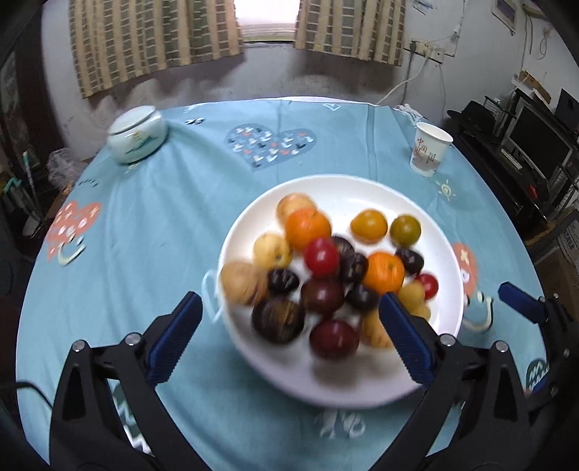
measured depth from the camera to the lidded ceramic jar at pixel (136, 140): 321 mm
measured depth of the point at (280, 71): 811 mm
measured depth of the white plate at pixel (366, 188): 275 mm
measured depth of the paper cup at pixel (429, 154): 310 mm
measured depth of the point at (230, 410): 142 mm
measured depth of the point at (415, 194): 310 mm
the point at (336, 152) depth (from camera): 365 mm
